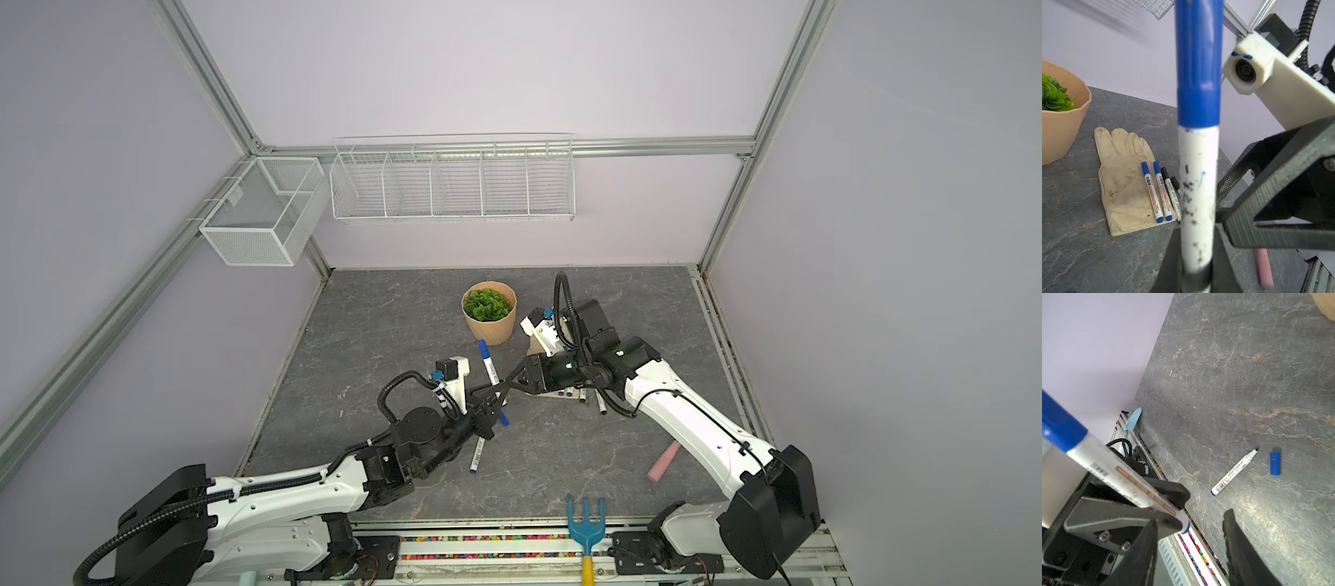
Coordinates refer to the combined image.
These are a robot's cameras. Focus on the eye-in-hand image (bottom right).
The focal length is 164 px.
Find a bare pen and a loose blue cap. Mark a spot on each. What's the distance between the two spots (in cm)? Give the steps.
Bare pen: pixel (1234, 472), depth ≈ 29.9 cm
Loose blue cap: pixel (1274, 463), depth ≈ 25.6 cm
Gap across the image ≈ 5.6 cm
Depth gap = 29.9 - 25.6 = 4.3 cm
Straight-line distance = sqrt(gap across the image^2 + depth gap^2) = sqrt(5.6^2 + 4.3^2) = 7.1 cm
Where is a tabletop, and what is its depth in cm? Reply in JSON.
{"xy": [1283, 368], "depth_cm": 27.6}
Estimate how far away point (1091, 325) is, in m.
0.505
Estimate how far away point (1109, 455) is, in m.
0.083
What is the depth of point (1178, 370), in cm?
47.6
